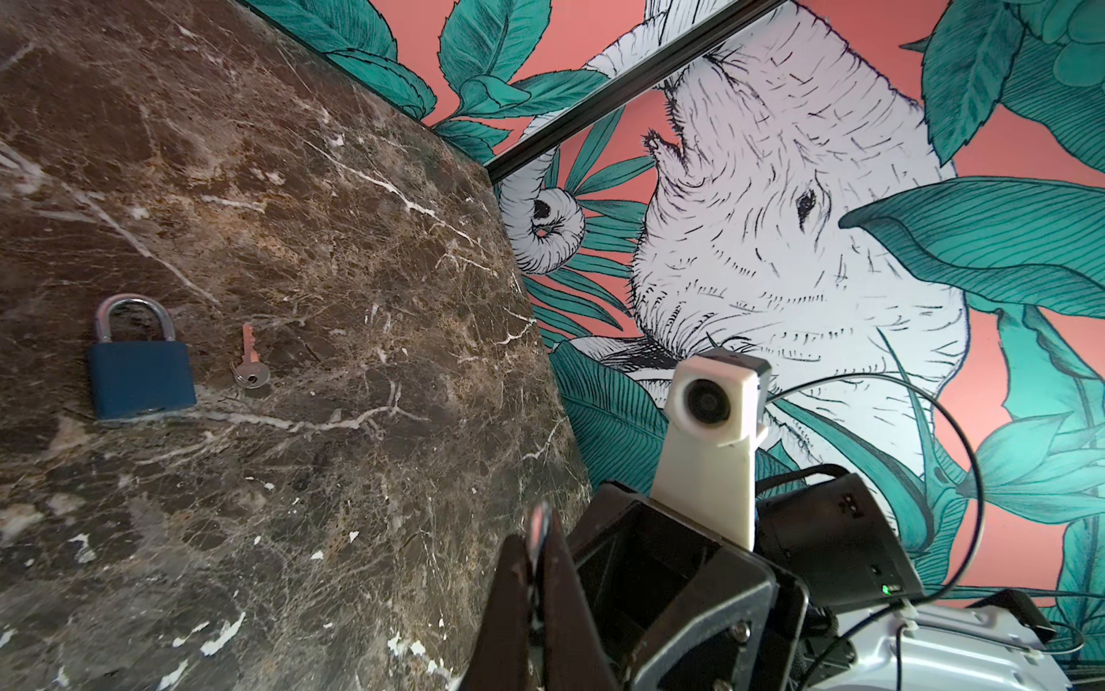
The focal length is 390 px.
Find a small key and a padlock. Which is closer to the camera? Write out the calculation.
Small key: pixel (251, 372), depth ~ 25.6 cm
Padlock: pixel (140, 372), depth ~ 20.1 cm
Comparison: 20.1 < 25.6
Closer: padlock
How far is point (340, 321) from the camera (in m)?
0.338
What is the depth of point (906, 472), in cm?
58.2
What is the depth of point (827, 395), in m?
0.617
